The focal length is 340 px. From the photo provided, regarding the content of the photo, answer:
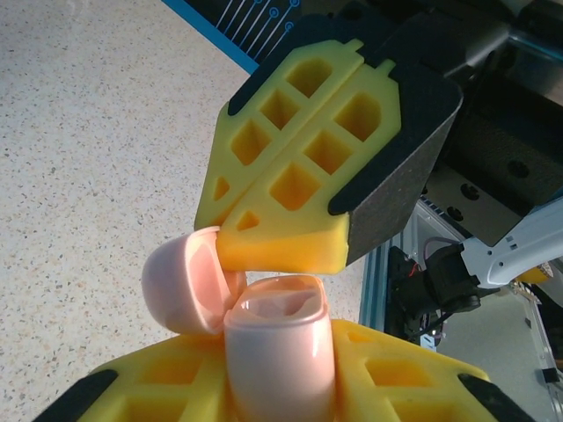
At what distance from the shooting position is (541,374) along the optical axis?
747 millimetres

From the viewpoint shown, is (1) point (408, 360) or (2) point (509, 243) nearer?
(1) point (408, 360)

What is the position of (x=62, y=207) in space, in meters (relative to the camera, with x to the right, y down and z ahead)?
(-0.211, -0.002, 0.327)

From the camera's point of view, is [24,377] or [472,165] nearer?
[472,165]

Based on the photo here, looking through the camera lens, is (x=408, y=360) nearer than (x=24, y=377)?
Yes

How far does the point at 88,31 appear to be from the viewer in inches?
17.88

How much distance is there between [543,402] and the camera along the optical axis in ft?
2.270

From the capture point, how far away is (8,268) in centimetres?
27.9

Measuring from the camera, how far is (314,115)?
8.7 centimetres

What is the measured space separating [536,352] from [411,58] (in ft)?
3.186

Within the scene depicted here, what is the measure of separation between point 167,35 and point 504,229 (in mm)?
584

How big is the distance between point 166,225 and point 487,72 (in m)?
0.353

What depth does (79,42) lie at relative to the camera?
1.434 ft

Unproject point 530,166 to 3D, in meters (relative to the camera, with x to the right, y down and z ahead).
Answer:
(0.068, -0.012, 0.093)

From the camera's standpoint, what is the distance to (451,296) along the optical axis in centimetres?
46.8

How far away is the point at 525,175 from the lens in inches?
3.77

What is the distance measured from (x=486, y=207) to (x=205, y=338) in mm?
96
